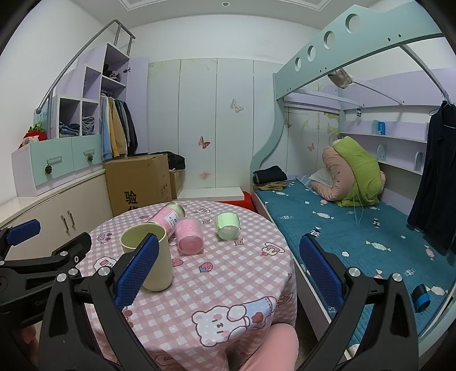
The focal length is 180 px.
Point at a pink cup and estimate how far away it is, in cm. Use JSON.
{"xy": [189, 233], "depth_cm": 35.0}
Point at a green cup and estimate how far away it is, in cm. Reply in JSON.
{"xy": [227, 222], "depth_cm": 40.7}
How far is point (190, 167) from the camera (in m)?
1.850
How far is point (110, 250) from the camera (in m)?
0.349
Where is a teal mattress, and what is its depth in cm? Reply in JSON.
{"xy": [372, 239], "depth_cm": 73.7}
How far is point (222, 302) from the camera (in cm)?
23.6
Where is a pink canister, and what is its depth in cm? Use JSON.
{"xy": [168, 215], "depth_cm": 41.7}
